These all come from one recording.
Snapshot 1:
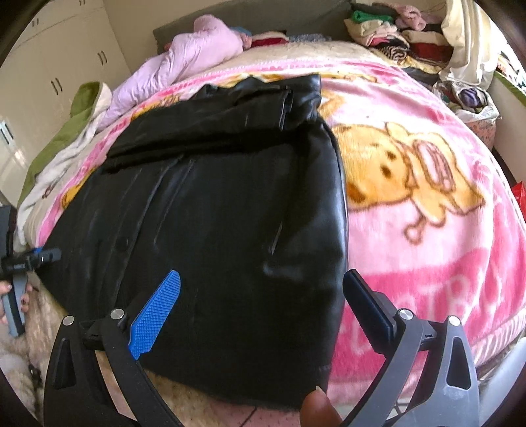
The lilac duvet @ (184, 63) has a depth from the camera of 778 mm.
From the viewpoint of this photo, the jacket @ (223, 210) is 188 mm away.
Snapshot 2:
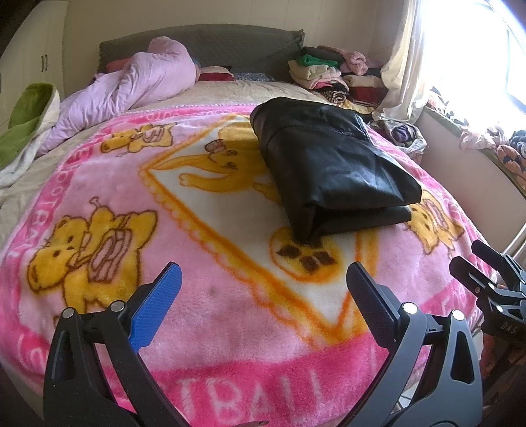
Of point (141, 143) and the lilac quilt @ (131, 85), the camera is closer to point (141, 143).
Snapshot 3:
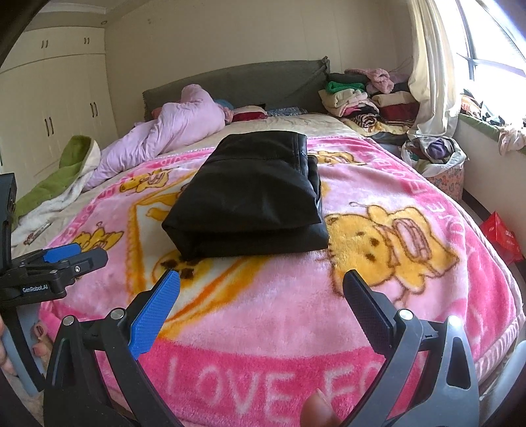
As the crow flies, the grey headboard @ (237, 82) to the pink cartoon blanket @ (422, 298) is 2248 mm.
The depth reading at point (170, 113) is 976 mm.
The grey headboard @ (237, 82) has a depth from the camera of 1782 mm.
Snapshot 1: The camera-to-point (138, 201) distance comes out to 219 mm.
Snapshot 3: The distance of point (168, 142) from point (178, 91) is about 1397 mm.
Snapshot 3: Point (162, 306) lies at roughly 86 mm from the camera.
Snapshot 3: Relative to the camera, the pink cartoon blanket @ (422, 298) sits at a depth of 162 mm.
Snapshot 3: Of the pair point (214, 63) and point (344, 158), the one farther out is point (214, 63).
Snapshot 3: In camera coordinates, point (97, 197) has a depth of 558 mm.
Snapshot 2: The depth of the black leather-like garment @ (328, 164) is 228 mm.
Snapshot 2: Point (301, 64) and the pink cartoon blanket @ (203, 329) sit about 1995 mm from each other.
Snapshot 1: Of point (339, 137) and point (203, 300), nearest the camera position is point (203, 300).
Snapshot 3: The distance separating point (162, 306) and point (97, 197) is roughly 738 mm.
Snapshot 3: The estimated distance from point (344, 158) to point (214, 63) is 2125 mm.
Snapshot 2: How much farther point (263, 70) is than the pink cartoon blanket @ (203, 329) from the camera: 1525 mm.
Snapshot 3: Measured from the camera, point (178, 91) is 1854 mm away.
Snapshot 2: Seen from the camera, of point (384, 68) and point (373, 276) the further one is point (384, 68).
